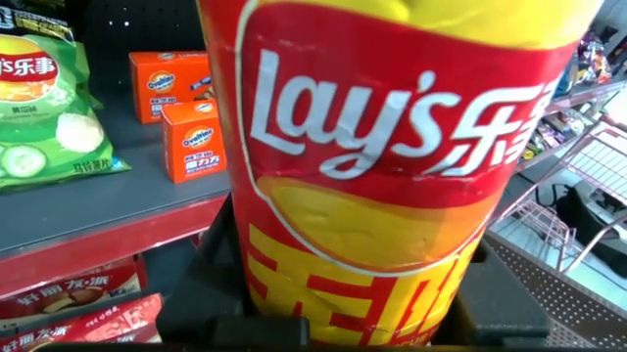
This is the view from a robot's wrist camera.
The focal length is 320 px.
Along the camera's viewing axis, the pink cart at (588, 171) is 144.8 centimetres out.
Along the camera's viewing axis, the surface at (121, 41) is 49.8 centimetres out.
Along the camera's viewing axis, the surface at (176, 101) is 50.2 centimetres out.
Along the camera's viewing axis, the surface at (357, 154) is 4.9 centimetres out.
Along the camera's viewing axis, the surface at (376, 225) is 5.5 centimetres out.
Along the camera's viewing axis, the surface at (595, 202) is 185.1 centimetres out.
